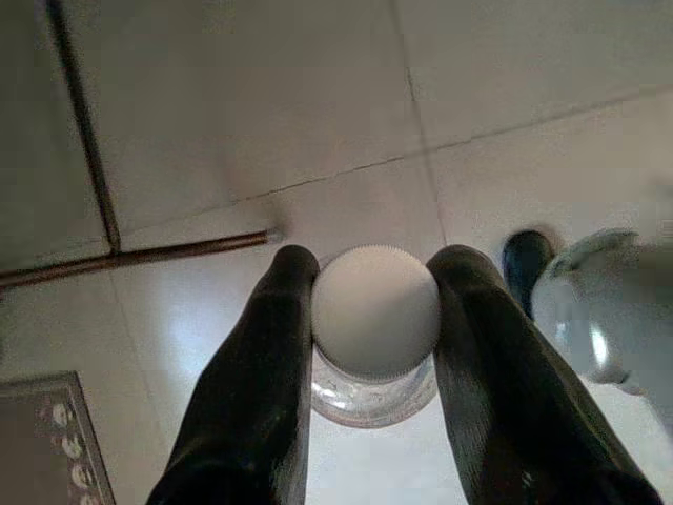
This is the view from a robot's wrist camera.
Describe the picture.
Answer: Two dark gripper fingers are on either side of a clear container with a round white lid, seen from above a pale tiled floor, with a brownish rod-like frame at the left and a blurry shiny object at the right.
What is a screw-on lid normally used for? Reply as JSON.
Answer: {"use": "closing a container"}
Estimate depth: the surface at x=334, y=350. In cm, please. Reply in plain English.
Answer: The photo places the surface at x=334, y=350 at a depth of 8.1 centimeters.
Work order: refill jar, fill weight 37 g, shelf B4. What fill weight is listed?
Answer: The listed fill weight is 37 g.
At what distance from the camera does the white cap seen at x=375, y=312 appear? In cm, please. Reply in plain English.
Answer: The estimated depth of the white cap seen at x=375, y=312 from the camera is 8.3 centimeters.
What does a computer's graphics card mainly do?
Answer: Renders images for display
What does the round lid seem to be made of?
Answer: The round lid seems to be made of plastic.
